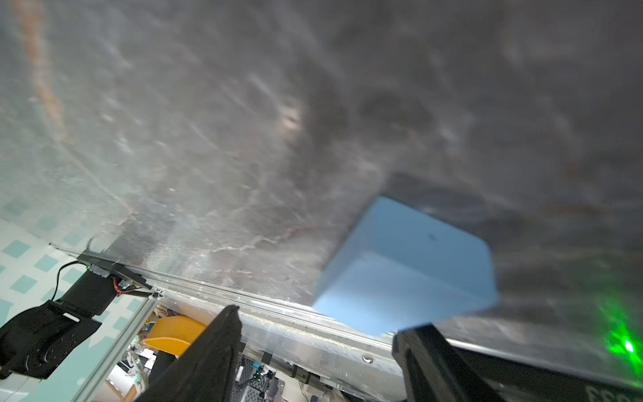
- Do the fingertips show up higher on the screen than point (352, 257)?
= no
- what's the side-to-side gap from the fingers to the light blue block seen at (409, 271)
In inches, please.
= 0.8 to the right
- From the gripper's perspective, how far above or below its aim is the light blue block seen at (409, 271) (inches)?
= 2.1 up
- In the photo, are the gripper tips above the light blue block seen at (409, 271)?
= no
